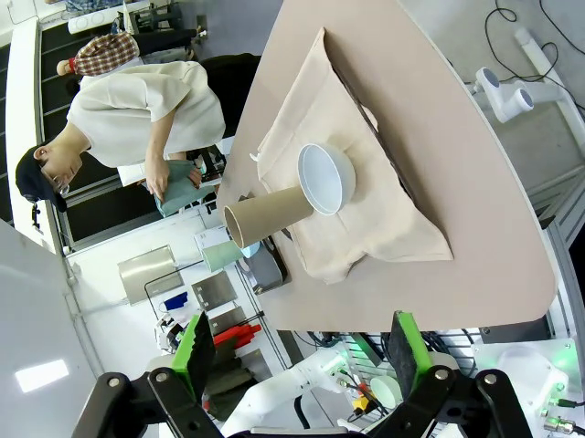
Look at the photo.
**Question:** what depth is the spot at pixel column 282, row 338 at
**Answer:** 15.0 ft

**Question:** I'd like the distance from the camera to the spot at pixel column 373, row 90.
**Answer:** 1.3 ft

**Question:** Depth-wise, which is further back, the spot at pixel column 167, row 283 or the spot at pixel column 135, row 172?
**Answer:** the spot at pixel column 167, row 283

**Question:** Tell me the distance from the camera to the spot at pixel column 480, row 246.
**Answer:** 1.1 ft

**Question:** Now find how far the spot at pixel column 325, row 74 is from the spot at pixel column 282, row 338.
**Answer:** 14.8 ft

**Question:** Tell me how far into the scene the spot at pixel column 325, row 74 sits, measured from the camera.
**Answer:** 1.5 ft

